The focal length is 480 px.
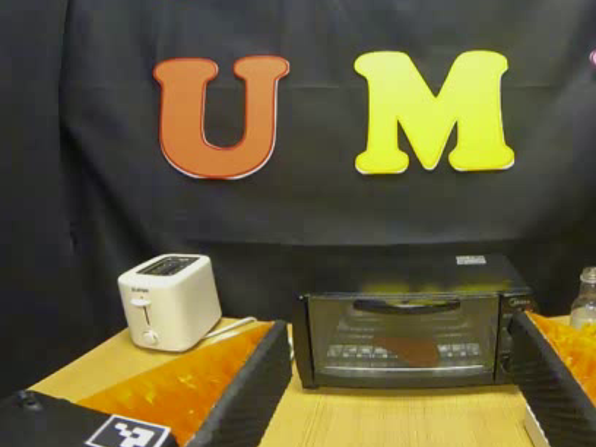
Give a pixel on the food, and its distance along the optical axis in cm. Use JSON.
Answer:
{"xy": [406, 348], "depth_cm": 60.3}

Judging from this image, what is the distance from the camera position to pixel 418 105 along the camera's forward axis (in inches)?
34.80

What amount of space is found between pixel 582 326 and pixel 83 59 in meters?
1.11

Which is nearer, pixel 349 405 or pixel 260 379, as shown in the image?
pixel 260 379

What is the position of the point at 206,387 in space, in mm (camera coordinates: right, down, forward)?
(-26, 51, 118)

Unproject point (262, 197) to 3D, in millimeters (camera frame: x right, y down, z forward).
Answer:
(-73, -56, 944)

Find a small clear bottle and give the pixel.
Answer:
(589,300)

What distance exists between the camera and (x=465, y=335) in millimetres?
575

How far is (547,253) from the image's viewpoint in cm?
86.9

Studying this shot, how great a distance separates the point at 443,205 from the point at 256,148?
39.7 cm

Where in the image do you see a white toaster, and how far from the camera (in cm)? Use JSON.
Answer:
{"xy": [168, 301], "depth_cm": 74.1}

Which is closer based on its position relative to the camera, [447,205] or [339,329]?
[339,329]

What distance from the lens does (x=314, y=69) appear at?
2.953 feet

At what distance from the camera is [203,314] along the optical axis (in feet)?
2.79

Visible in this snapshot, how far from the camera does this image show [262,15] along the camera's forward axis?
889 mm

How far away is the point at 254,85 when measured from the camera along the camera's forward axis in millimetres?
911

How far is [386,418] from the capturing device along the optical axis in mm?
579

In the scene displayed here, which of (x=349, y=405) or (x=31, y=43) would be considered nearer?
(x=349, y=405)

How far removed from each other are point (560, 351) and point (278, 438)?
1.716 ft

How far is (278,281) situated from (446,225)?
364 millimetres
